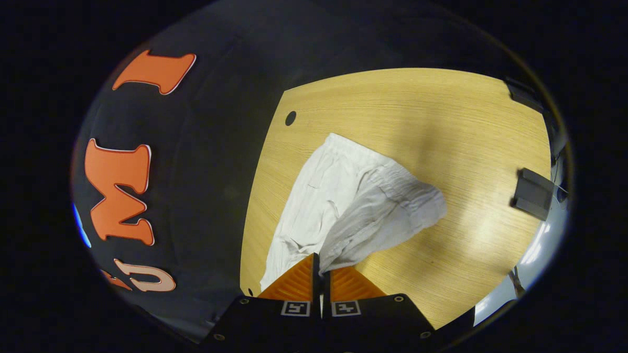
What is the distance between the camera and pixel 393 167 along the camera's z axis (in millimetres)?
243

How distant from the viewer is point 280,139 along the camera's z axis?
1.811 ft

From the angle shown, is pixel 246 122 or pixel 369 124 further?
pixel 246 122

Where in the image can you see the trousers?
(348, 200)

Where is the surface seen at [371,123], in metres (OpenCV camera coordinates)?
(0.113, -0.121, 0.304)

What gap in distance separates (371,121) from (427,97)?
0.427 feet

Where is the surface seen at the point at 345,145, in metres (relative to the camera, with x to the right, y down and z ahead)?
(0.062, -0.071, 0.324)

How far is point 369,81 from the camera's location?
32.3 cm

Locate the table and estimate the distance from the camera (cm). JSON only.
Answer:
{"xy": [453, 122], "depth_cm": 18.5}

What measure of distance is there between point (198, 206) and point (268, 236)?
27.2 cm

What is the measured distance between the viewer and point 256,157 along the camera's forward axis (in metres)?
0.631

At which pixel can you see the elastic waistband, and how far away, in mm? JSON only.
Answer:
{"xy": [401, 181], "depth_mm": 225}

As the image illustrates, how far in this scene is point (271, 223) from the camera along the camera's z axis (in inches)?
19.49

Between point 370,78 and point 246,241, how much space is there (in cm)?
78.4

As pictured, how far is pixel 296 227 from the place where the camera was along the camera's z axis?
385mm

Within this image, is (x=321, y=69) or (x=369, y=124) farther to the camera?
(x=321, y=69)

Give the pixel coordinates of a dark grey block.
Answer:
(532, 192)

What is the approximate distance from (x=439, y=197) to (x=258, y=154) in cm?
61.3

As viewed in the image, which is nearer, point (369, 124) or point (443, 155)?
point (443, 155)

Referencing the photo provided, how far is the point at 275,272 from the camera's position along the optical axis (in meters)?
0.422

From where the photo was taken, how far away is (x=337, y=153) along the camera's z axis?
1.083ft
